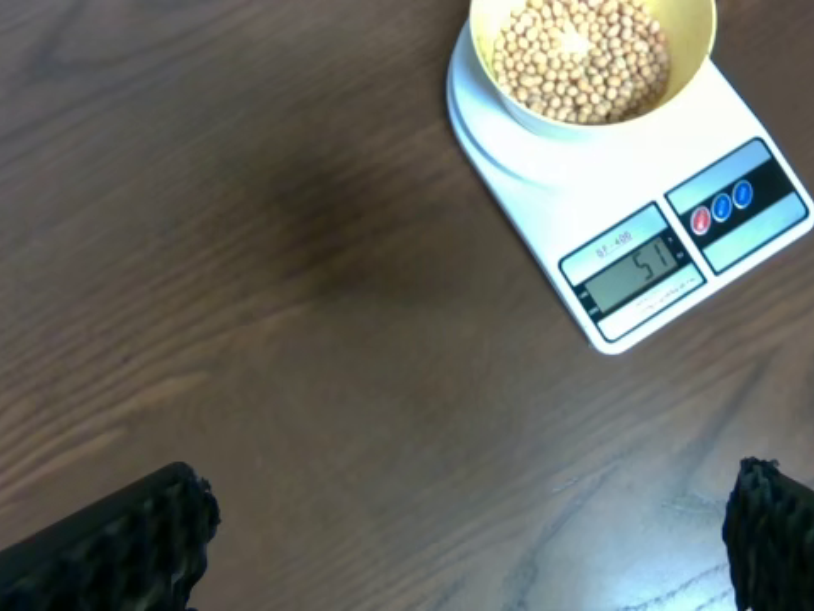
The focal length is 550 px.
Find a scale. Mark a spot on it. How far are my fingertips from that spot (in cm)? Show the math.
Where the fingertips would meet: at (468, 501), depth ~ 9.5 cm
Scale: at (687, 235), depth ~ 31.2 cm
Ahead = object depth - fingertip depth = 31.2 - 9.5 = 21.7 cm
Right of the fingertips ~ 12.2 cm
Down from the fingertips ~ -7.4 cm
Distance = sqrt(ahead**2 + right**2 + down**2) = sqrt(21.7**2 + 12.2**2 + (-7.4)**2) = 26.0 cm
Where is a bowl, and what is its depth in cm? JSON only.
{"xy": [594, 65], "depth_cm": 30.0}
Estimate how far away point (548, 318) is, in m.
0.326
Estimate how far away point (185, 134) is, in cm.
35.8
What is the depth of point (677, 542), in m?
0.301
